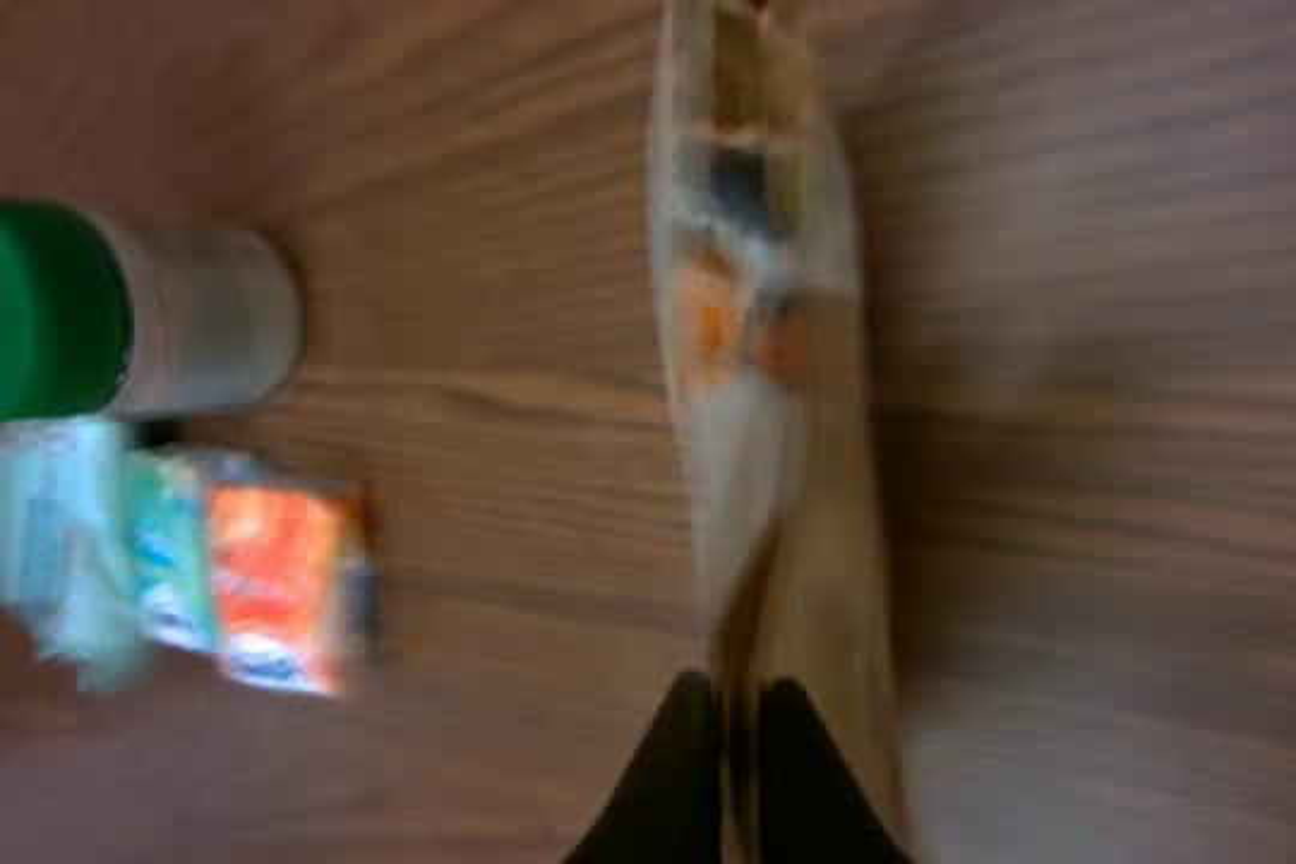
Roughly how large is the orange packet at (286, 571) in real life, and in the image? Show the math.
Actual size ≈ 7.5 cm
Opposite edges: (286, 488), (286, 690)
Apparent size = 690 - 488 = 202 px
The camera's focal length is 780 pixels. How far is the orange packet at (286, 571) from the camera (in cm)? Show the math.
Depth = focal length * actual size / apparent size = 780 * 7.5 / 202 = 29.0 cm
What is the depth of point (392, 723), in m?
0.296
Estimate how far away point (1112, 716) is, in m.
0.201
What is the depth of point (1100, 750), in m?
0.203
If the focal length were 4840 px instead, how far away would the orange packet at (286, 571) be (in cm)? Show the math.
Depth = focal length * actual size / apparent size = 4840 * 7.5 / 202 = 179.7 cm
